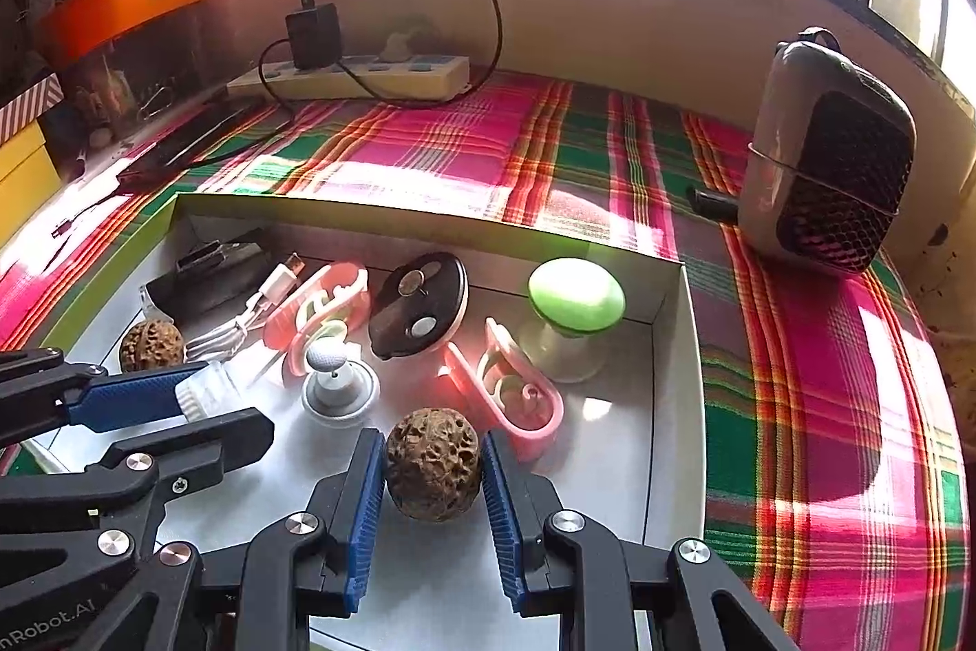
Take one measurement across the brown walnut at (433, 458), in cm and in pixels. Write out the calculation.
True size ≈ 3.1 cm
Opposite edges: (433, 408), (433, 522)
Apparent size = 522 - 408 = 114 px
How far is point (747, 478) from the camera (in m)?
0.117
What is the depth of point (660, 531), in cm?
10.1
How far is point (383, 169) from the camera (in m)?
0.247
